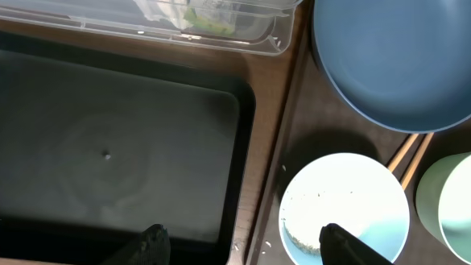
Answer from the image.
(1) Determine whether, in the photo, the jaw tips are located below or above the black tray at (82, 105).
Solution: below
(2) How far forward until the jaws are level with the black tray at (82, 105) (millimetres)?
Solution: approx. 181 millimetres
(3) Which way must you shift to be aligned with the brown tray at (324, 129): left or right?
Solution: right
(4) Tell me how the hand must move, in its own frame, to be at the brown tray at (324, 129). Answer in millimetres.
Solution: right: 89 millimetres, then down: 38 millimetres, then forward: 194 millimetres
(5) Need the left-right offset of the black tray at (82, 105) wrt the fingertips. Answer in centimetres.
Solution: left: 16.1 centimetres
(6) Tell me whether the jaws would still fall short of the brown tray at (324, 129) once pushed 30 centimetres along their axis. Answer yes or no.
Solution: no
